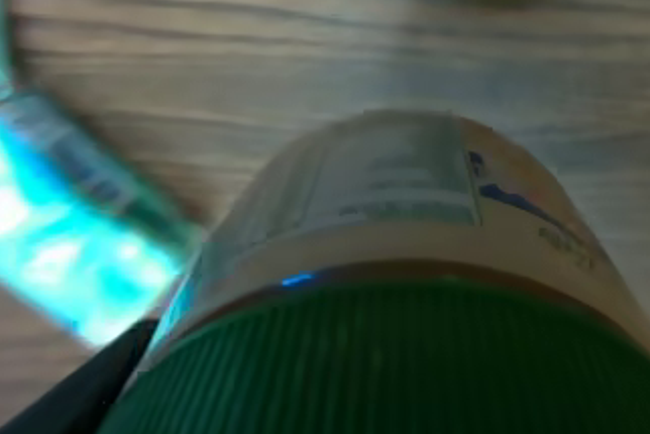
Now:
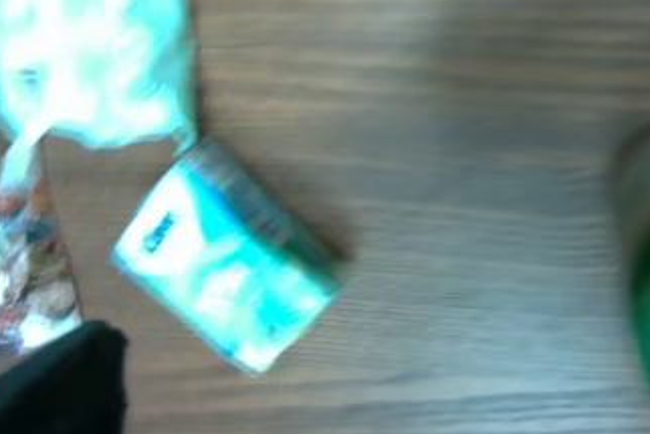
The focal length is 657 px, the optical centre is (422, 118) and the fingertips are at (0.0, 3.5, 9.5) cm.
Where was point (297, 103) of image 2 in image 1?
[133, 47]
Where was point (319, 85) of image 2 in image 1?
[156, 25]
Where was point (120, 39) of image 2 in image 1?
out of view
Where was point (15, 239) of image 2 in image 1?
out of view
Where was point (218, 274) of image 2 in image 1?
[49, 241]
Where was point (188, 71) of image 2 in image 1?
out of view
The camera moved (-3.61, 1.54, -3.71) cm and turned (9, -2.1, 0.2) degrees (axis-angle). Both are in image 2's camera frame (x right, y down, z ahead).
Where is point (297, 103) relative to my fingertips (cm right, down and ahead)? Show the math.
In image 1: (133, 47)
Lens distortion: small
With the camera's turn undone = (133, 47) rotated by (-9, 2.1, -0.2) degrees = (162, 152)
Parallax in x = 162 - 297 = -135 px
Pixels from centre = 162 - 422 = -260 px
Depth = (focal length · move right - pixels from centre · move ahead) / parallax = (657 · (-3.61) - (-260) · (-3.71)) / (-135) = (-2371.77 - 964.6) / (-135) = -3336.37 / (-135) = 24.7 cm
Right of the camera = (x - centre x) · depth / focal length = (297 - 422) · 24.7 / 657 = -4.7 cm
Down from the camera = (y - centre y) · depth / focal length = (103 - 118) · 24.7 / 657 = -0.6 cm
Offset = (right, down, depth) - fingertips = (-4.7, -0.6, 24.7) - (0.0, 3.5, 9.5) = (-4.7, -4.1, 15.2) cm
Between the fingers? no
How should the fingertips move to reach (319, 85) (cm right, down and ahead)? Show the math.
In image 1: (156, 25)
Lens distortion: small
With the camera's turn undone = (156, 25) rotated by (-9, 2.1, -0.2) degrees = (186, 130)
Parallax in x = 186 - 319 = -133 px
Pixels from centre = 186 - 422 = -236 px
Depth = (focal length · move right - pixels from centre · move ahead) / parallax = (657 · (-3.61) - (-236) · (-3.71)) / (-133) = (-2371.77 - 875.56) / (-133) = -3247.33 / (-133) = 24.4 cm
Right of the camera = (x - centre x) · depth / focal length = (319 - 422) · 24.4 / 657 = -3.8 cm
Down from the camera = (y - centre y) · depth / focal length = (85 - 118) · 24.4 / 657 = -1.2 cm
Offset = (right, down, depth) - fingertips = (-3.8, -1.2, 24.4) - (0.0, 3.5, 9.5) = (-3.8, -4.7, 14.9) cm
Between the fingers? no
